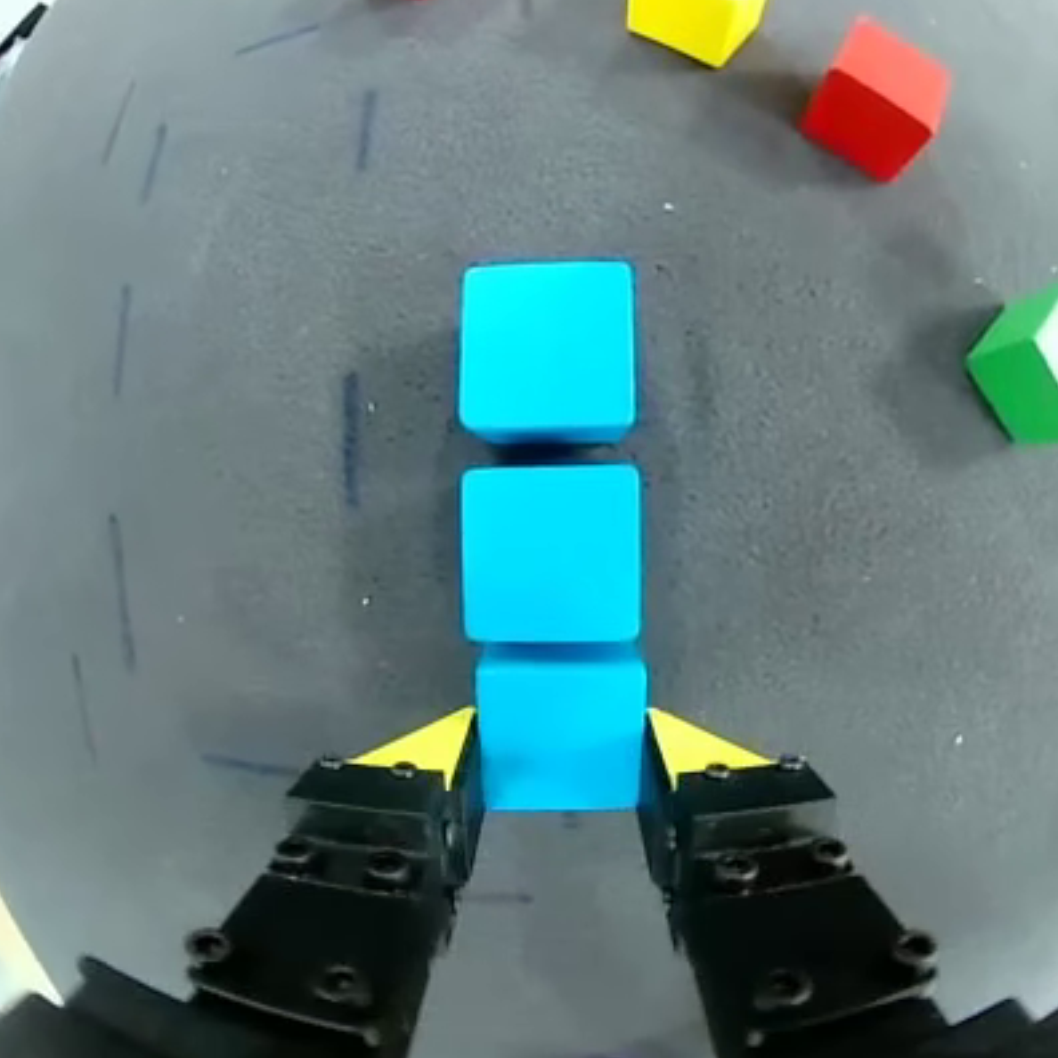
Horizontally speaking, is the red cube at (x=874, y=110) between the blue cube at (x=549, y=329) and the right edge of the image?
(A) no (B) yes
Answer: B
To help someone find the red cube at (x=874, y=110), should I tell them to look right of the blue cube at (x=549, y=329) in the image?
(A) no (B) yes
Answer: B
